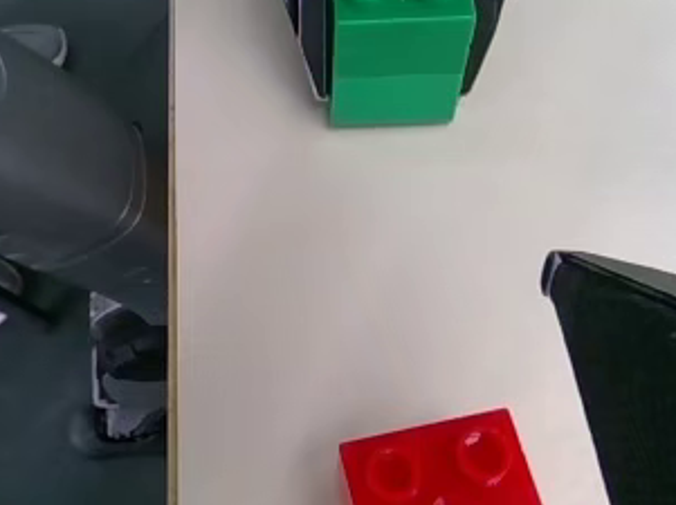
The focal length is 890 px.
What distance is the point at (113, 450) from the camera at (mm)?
Maybe 893 millimetres.
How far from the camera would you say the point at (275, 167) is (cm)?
23 centimetres, roughly.
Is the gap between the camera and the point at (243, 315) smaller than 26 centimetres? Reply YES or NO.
YES
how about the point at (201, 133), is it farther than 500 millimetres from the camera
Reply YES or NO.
NO
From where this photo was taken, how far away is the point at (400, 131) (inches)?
Roughly 9 inches.
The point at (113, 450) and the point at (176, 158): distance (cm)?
Roughly 73 centimetres in a straight line.
